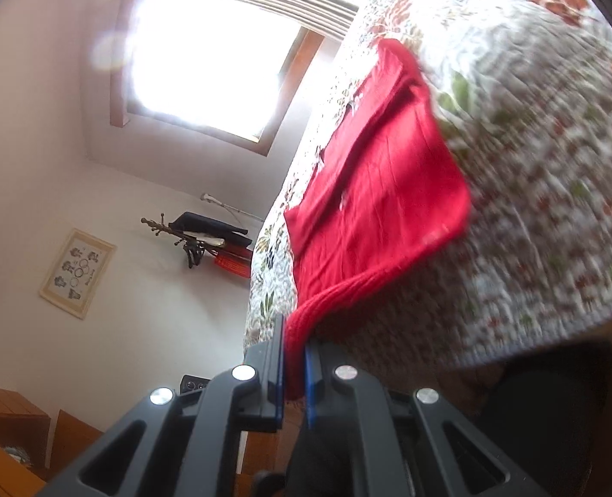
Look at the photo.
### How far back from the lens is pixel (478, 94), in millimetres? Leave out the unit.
159

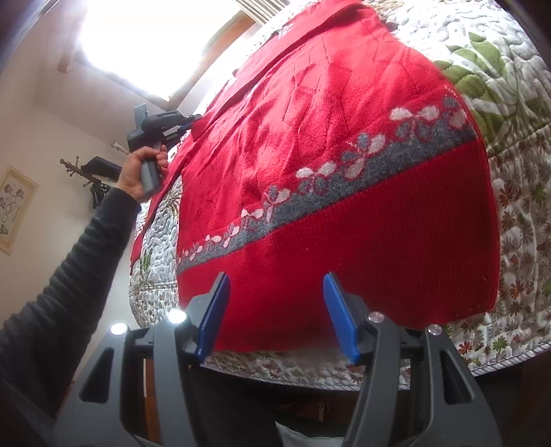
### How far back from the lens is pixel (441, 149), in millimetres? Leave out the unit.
82

